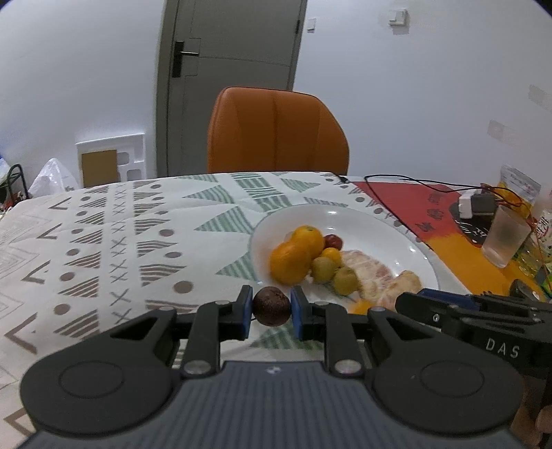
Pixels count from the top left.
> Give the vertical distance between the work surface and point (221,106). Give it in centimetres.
9.1 cm
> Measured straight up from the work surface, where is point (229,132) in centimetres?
2.9 cm
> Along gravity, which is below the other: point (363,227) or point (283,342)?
point (283,342)
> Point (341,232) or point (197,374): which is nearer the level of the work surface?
point (341,232)
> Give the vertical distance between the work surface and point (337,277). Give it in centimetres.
2.1 cm
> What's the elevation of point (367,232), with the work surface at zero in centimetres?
2.6 cm
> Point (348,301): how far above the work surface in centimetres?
0.0 cm
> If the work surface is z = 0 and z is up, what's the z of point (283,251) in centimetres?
3.8 cm
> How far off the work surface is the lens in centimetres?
18.3 cm
